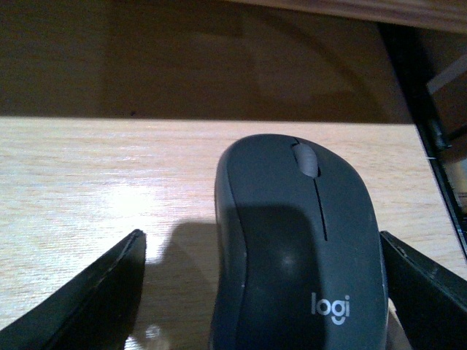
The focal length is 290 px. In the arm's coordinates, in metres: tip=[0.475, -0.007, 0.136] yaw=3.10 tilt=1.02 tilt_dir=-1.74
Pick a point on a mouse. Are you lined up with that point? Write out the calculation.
Mouse: at (299, 247)
Spot straight below the gripper: (256, 243)
Offset right in the picture ≈ 0.006 m
Offset up in the picture ≈ -0.006 m
Picture right, in the arm's axes = (cos(yaw), sin(yaw)) = (cos(3.10), sin(3.10)) = (-0.999, 0.042)
Picture up, in the arm's axes = (-sin(yaw), cos(yaw)) = (-0.042, -0.999)
Move = offset right × picture right + offset up × picture up = 0.006 × (-0.999, 0.042) + (-0.006) × (-0.042, -0.999) = (-0.006, 0.006) m
Target = tip + move = (0.475, -0.007) + (-0.006, 0.006) = (0.469, -0.001) m
Distance to move = √((-0.006)² + 0.006²) = 0.008 m
Lined up (within 0.02 m)? 0.008 < 0.02, so yes
